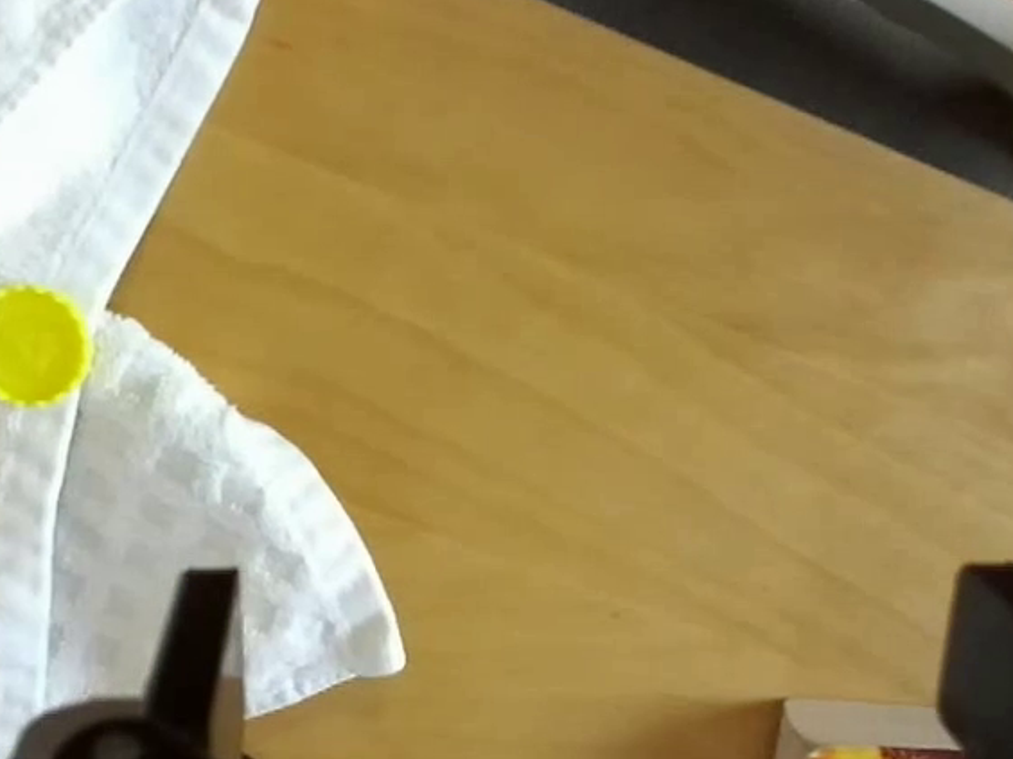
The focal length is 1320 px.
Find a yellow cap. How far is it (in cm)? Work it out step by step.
Position in the image: (31, 338)
Edges: (28, 286), (28, 404)
Span in pixels = 404 - 286 = 118 px
Real span ~ 3.0 cm
Distance = focal length * real span / span in pixels = 1320 * 3.0 / 118 = 33.6 cm
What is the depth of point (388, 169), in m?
0.350
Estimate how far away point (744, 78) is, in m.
0.597
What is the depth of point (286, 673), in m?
0.359
